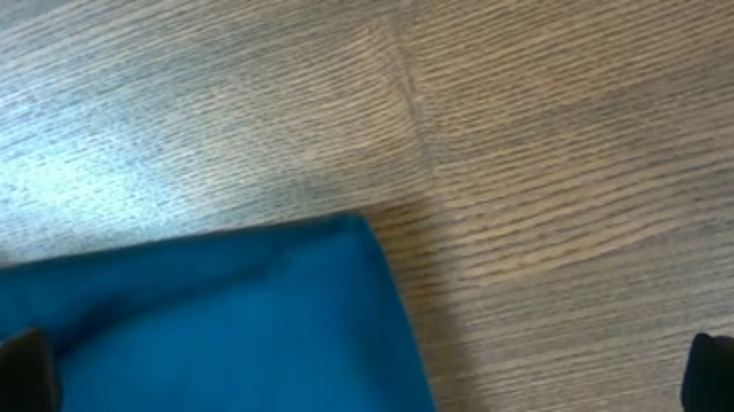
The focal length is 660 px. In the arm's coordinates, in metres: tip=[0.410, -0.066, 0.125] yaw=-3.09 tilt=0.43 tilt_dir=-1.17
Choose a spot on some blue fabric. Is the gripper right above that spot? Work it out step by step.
Blue fabric: at (238, 356)
Spot straight below the gripper: (448, 213)
Error right in the image ≈ -0.077 m
Error up in the image ≈ -0.055 m
Image right, in the arm's axes = (cos(yaw), sin(yaw)) = (cos(-3.09), sin(-3.09)) = (-0.999, -0.052)
Image up, in the arm's axes = (-sin(yaw), cos(yaw)) = (0.052, -0.999)
Move = error right × image right + error up × image up = -0.077 × (-0.999, -0.052) + (-0.055) × (0.052, -0.999) = (0.074, 0.059) m
Target = tip + move = (0.410, -0.066) + (0.074, 0.059) = (0.484, -0.007) m
Distance to move = √(0.074² + 0.059²) = 0.095 m
Lined up (within 0.02 m)? 0.095 ≥ 0.02, so no
